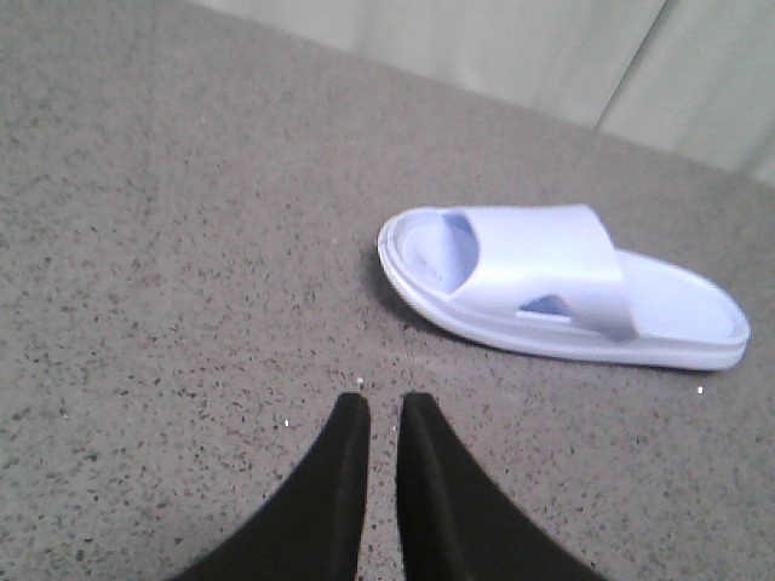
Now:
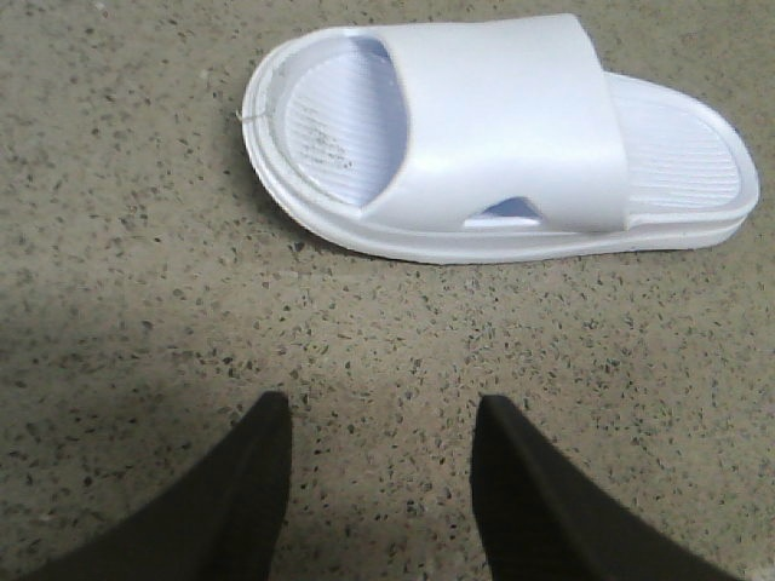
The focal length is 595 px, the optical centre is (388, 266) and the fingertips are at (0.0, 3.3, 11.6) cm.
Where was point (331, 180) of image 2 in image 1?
[429, 282]
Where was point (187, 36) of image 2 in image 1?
[341, 214]
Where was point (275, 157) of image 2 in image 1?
[397, 259]
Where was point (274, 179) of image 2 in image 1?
[395, 272]
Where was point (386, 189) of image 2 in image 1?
[465, 283]
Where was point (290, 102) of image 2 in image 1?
[406, 239]
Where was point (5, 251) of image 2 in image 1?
[239, 303]
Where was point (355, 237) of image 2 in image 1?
[444, 316]
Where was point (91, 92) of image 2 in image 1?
[288, 234]
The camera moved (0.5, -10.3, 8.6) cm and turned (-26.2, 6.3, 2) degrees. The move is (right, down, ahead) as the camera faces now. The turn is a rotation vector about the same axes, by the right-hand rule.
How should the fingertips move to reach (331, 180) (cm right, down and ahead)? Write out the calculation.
In image 1: (429, 282)
Lens distortion: small
Without the rotation = (429, 282) rotated by (26.2, -6.3, -2) degrees = (359, -8)
Disparity in y = -8 - 180 = -188 px
Pixels from centre = -8 - 266 = -274 px
Depth = (focal length * move down - pixels from centre * move ahead) / disparity = (595 * (-10.3) - (-274) * 8.6) / (-188) = (-6128.5 - (-2356.4)) / (-188) = -3772.1 / (-188) = 20.1 cm
Right of the camera = (x - centre x) * depth / focal length = (331 - 388) * 20.1 / 595 = -1.9 cm
Down from the camera = (y - centre y) * depth / focal length = (180 - 266) * 20.1 / 595 = -2.9 cm
From the fingertips = (right, down, depth) - fingertips = (-1.9, -2.9, 20.1) - (0.0, 3.3, 11.6) = (-1.9, -6.2, 8.5) cm
Would closing now pinch that exact spot? no
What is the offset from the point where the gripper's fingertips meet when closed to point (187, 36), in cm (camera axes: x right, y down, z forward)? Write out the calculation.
In image 1: (341, 214)
Lens distortion: small
Without the rotation = (341, 214) rotated by (26.2, -6.3, -2) degrees = (252, -95)
Disparity in y = -95 - 36 = -131 px
Pixels from centre = -95 - 266 = -361 px
Depth = (focal length * move down - pixels from centre * move ahead) / disparity = (595 * (-10.3) - (-361) * 8.6) / (-131) = (-6128.5 - (-3104.6)) / (-131) = -3023.9 / (-131) = 23.1 cm
Right of the camera: about -7.7 cm
Down from the camera: about -8.8 cm
From the fingertips = (right, down, depth) - fingertips = (-7.7, -8.8, 23.1) - (0.0, 3.3, 11.6) = (-7.7, -12.1, 11.5) cm
Would closing now pinch that exact spot? no
